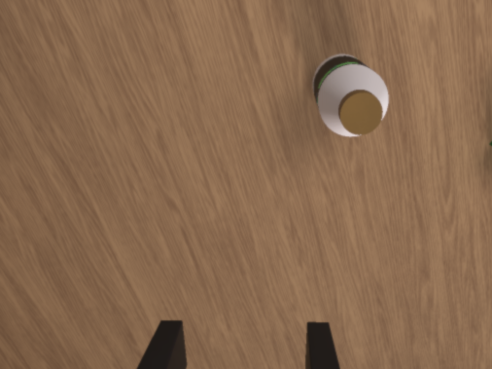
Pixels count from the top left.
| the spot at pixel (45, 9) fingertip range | 40.7 centimeters |
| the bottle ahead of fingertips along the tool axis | 21.2 centimeters |
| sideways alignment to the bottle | right 5.7 centimeters |
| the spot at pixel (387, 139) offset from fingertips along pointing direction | 33.8 centimeters |
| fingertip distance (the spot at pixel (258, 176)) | 34.9 centimeters |
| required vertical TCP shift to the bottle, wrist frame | up 3.2 centimeters |
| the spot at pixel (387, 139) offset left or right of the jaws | right 11.9 centimeters |
